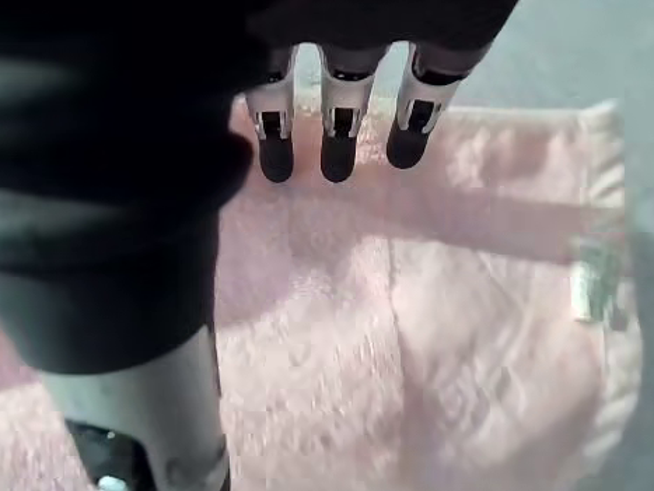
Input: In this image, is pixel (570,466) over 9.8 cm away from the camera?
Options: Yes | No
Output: Yes
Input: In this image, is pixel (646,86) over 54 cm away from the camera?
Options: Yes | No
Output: No
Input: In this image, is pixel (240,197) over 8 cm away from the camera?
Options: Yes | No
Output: Yes
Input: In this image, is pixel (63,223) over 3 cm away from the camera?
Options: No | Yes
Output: Yes
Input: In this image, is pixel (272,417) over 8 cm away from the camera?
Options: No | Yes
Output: Yes
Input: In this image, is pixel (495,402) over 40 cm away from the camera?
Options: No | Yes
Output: No
